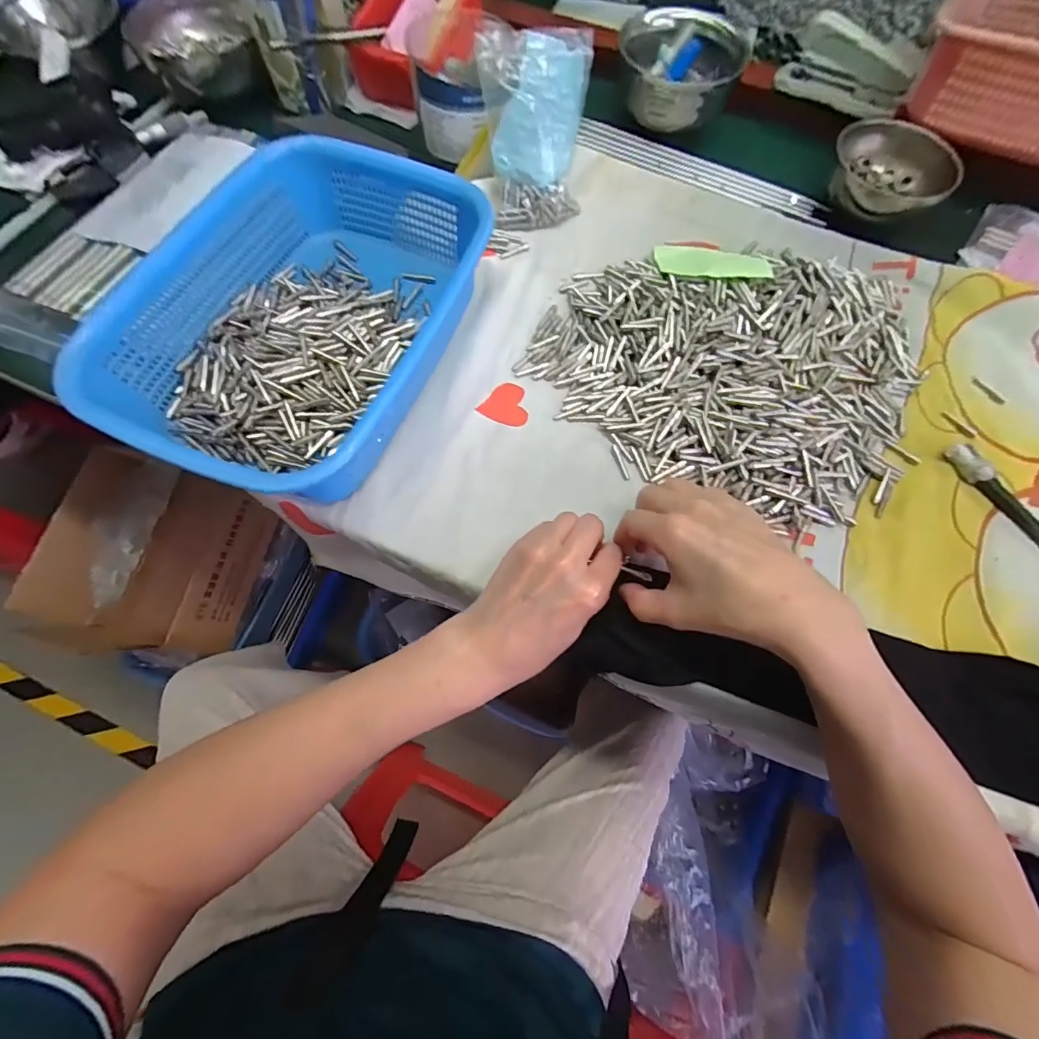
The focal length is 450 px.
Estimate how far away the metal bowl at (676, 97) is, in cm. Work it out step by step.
Edges: (618, 52), (751, 52)
Actual size ≈ 13.8 cm
Size in the image = 751 − 618 = 133 px
Distance = focal length × actual size / size in the image = 450 × 13.8 / 133 = 46.7 cm
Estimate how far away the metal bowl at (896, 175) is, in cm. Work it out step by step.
Edges: (833, 172), (964, 172)
Actual size ≈ 12.3 cm
Size in the image = 964 − 833 = 131 px
Distance = focal length × actual size / size in the image = 450 × 12.3 / 131 = 42.3 cm
